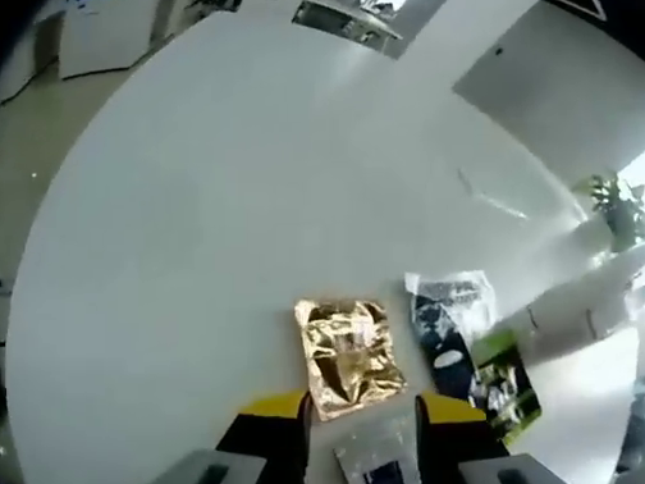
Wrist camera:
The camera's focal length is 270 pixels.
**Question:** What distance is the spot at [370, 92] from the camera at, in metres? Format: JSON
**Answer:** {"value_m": 0.382}

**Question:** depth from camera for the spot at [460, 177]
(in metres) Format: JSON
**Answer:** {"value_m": 0.335}

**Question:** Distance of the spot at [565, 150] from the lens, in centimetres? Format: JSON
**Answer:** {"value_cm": 159.2}

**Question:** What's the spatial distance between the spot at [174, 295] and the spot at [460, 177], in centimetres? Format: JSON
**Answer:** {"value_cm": 35.9}

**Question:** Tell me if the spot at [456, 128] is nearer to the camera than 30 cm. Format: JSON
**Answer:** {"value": false}

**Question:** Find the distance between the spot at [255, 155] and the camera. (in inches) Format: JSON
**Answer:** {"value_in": 8.0}

